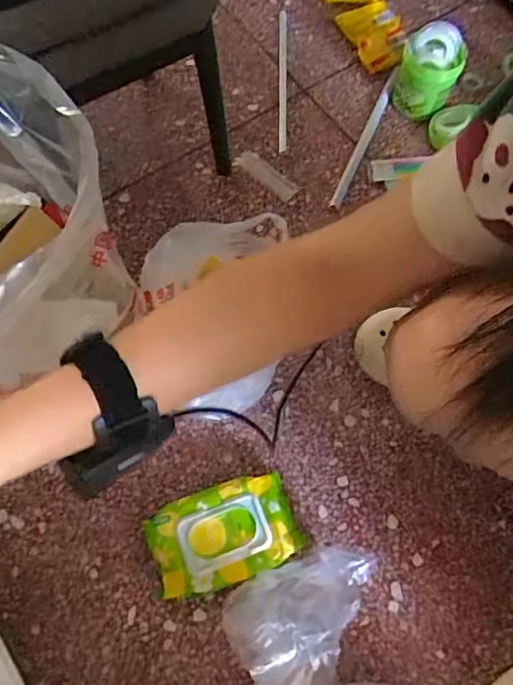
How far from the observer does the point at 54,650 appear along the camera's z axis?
0.601 m

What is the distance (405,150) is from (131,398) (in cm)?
79.4

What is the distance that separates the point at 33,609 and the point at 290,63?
38.44 inches

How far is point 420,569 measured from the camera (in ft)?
2.141

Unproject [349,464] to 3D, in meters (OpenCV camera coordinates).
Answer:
(0.118, 0.154, 0.698)

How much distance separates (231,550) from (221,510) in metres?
0.045

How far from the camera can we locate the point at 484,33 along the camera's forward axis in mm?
1073

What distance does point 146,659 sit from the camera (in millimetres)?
605

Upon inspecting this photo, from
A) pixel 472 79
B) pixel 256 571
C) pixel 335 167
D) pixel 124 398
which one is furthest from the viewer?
pixel 472 79

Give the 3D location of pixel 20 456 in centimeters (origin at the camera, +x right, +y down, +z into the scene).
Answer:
(-11.3, 5.4, 26.4)

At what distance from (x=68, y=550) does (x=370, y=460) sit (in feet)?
1.255

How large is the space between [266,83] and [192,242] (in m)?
0.505

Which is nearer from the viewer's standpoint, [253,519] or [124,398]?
[124,398]

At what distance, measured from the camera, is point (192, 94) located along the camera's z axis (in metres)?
0.976

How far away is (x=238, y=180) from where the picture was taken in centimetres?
89.2

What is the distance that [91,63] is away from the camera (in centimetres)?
58.4

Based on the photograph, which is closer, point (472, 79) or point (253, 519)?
point (253, 519)

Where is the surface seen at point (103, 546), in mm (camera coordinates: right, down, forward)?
(-181, 242, 653)

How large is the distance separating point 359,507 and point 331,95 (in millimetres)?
719

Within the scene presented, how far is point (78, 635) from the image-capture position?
1.994ft

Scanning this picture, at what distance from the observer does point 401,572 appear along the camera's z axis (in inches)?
25.64

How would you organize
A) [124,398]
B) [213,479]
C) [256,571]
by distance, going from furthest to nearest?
[213,479], [256,571], [124,398]

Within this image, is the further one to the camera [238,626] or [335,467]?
[335,467]
